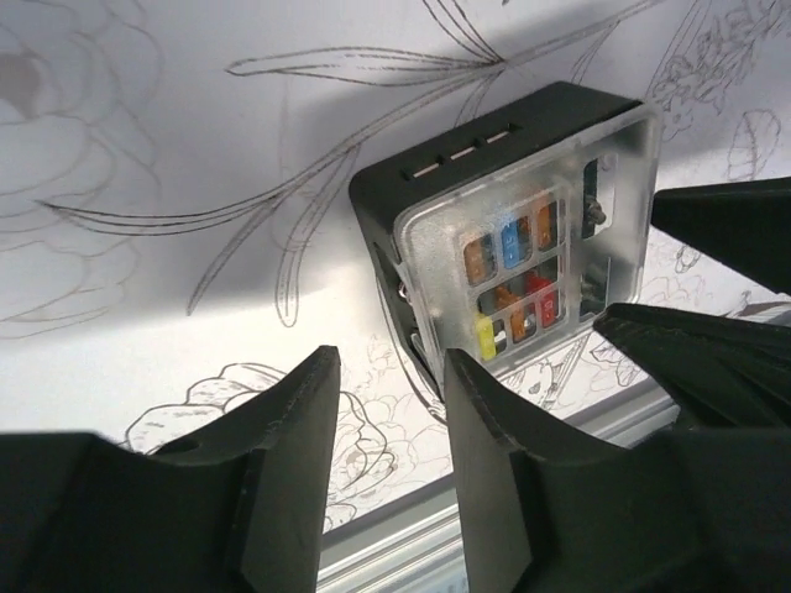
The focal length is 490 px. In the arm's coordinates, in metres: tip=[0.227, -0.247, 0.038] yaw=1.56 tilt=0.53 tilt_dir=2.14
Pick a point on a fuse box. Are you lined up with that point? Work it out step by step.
Fuse box: pixel (503, 227)
Spot straight below the gripper: (339, 303)
Gap right in the image ≈ 0.040 m
Gap up in the image ≈ 0.036 m
Image right, in the arm's axes = (cos(yaw), sin(yaw)) = (cos(1.56), sin(1.56)) = (0.011, 1.000)
Image up, in the arm's axes = (-sin(yaw), cos(yaw)) = (-1.000, 0.011)
Move = gap right × image right + gap up × image up = 0.040 × (0.011, 1.000) + 0.036 × (-1.000, 0.011) = (-0.036, 0.040) m
Goal = tip + move = (0.227, -0.247) + (-0.036, 0.040) = (0.191, -0.207) m
Distance to move = √((-0.036)² + 0.040²) = 0.054 m
Lined up (within 0.02 m)? 0.054 ≥ 0.02, so no
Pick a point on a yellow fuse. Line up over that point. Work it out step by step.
Yellow fuse: pixel (485, 330)
Spot straight below the gripper: (339, 303)
Gap right in the image ≈ 0.037 m
Gap up in the image ≈ 0.000 m
Image right, in the arm's axes = (cos(yaw), sin(yaw)) = (cos(1.56), sin(1.56)) = (0.011, 1.000)
Image up, in the arm's axes = (-sin(yaw), cos(yaw)) = (-1.000, 0.011)
Move = gap right × image right + gap up × image up = 0.037 × (0.011, 1.000) + 0.000 × (-1.000, 0.011) = (0.000, 0.037) m
Goal = tip + move = (0.227, -0.247) + (0.000, 0.037) = (0.227, -0.210) m
Distance to move = √(0.000² + 0.037²) = 0.037 m
Already lined up (within 0.02 m)? 0.037 ≥ 0.02, so no
